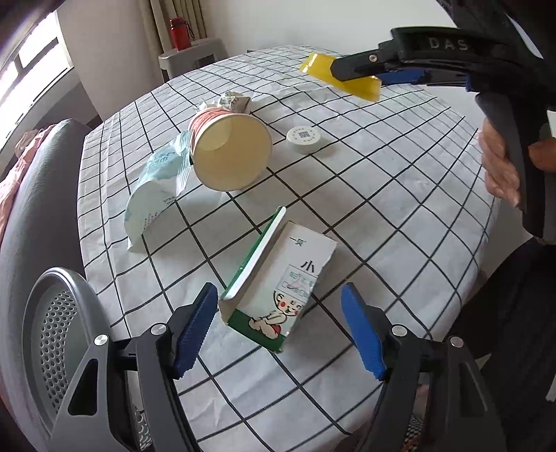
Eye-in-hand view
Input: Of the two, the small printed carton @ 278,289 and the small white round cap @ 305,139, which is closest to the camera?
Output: the small printed carton
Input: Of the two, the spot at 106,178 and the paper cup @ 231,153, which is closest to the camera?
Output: the paper cup @ 231,153
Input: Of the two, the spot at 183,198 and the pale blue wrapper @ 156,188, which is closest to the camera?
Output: the pale blue wrapper @ 156,188
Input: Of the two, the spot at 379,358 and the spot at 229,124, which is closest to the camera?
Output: the spot at 379,358
